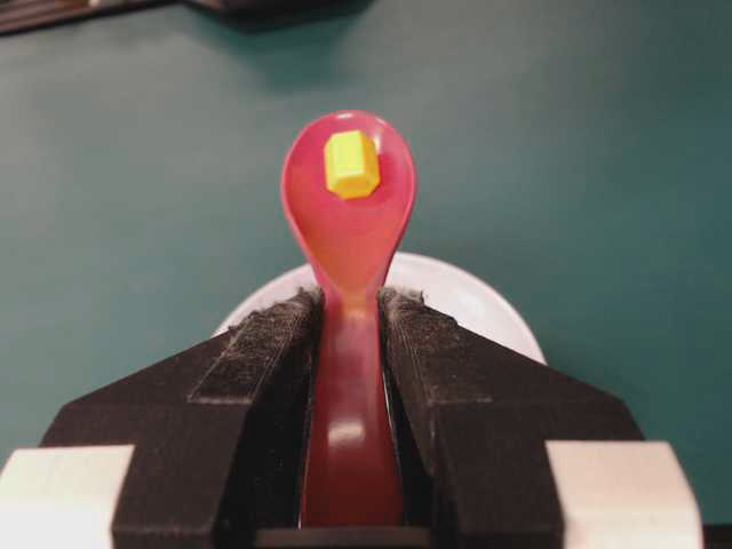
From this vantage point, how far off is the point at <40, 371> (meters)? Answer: 0.411 m from the camera.
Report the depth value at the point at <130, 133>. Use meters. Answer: 0.519 m, roughly.
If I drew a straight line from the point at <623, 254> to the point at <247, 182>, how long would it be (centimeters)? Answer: 23.2 cm
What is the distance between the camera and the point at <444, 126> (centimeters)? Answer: The point at <444, 126> sits about 48.5 cm away.
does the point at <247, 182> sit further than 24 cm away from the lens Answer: Yep.
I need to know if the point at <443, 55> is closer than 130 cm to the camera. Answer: Yep.
